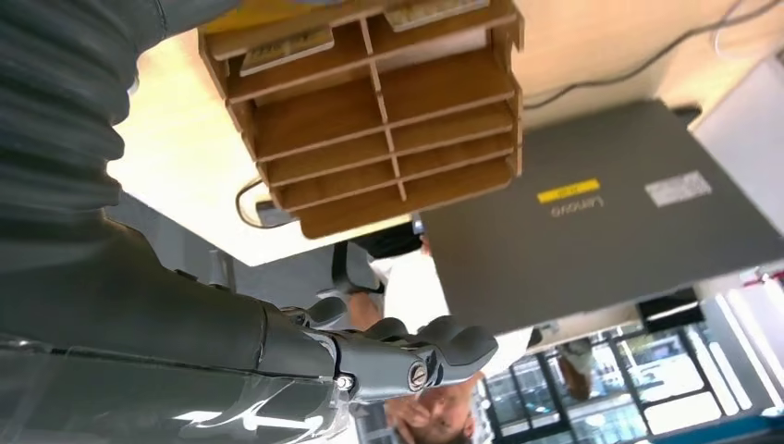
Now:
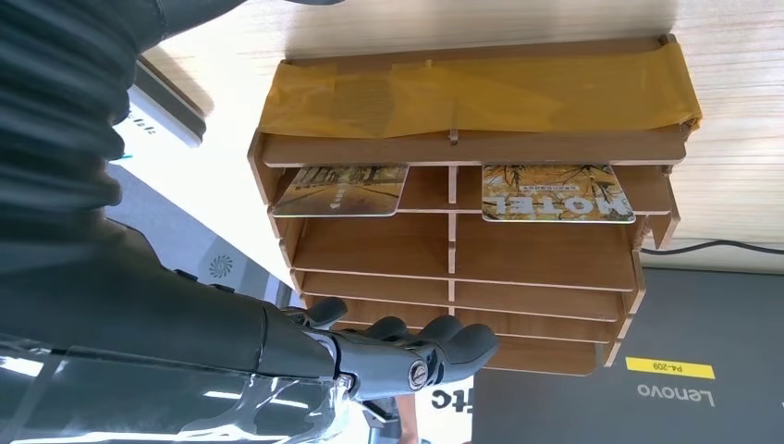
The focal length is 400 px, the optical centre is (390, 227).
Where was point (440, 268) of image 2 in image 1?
[376, 122]
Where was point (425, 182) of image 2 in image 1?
[345, 47]
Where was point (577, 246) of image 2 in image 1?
[468, 77]
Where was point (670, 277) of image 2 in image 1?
[551, 131]
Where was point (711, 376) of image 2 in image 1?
[597, 185]
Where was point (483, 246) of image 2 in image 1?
[401, 92]
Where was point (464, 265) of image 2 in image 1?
[392, 112]
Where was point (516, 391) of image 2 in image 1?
[465, 246]
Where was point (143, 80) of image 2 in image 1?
hidden
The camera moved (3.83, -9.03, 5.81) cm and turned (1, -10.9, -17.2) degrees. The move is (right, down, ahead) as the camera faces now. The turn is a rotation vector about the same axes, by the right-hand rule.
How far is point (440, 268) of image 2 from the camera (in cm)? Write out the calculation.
Match in image 1: (376, 122)
Lens distortion: small
Corrected for the turn = (376, 122) rotated by (-1, 10.9, 17.2) degrees = (483, 139)
Shift in y = 139 - 268 = -129 px
Pixels from centre = 139 - 227 = -88 px
Depth = (focal length * move down - pixels from centre * move ahead) / shift = (400 * (-9.03) - (-88) * 5.81) / (-129) = (-3612 - (-511.28)) / (-129) = -3100.72 / (-129) = 24.0 cm
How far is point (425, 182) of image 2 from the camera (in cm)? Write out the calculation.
Match in image 1: (345, 47)
Lens distortion: small
Corrected for the turn = (345, 47) rotated by (-1, 10.9, 17.2) degrees = (475, 60)
Shift in y = 60 - 182 = -122 px
Pixels from centre = 60 - 227 = -167 px
Depth = (focal length * move down - pixels from centre * move ahead) / shift = (400 * (-9.03) - (-167) * 5.81) / (-122) = (-3612 - (-970.27)) / (-122) = -2641.73 / (-122) = 21.7 cm
